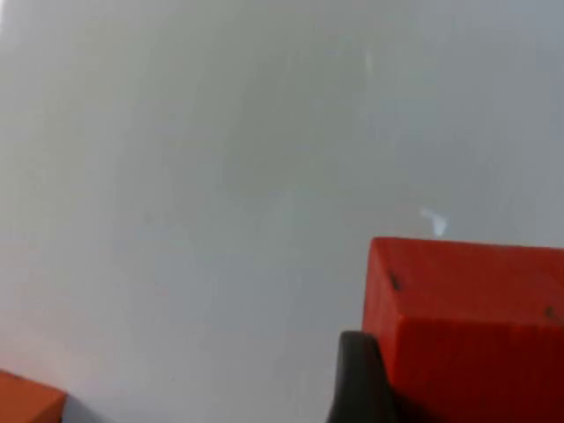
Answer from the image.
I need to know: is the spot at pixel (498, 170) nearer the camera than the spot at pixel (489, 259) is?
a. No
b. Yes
a

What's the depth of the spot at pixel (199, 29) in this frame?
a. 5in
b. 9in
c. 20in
b

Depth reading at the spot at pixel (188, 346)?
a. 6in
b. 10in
b

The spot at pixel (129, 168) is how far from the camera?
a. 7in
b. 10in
b

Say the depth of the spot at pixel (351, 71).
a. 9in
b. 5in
a

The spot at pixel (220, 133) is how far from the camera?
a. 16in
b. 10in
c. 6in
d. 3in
b

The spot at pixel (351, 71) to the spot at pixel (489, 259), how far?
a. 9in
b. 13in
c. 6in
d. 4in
c

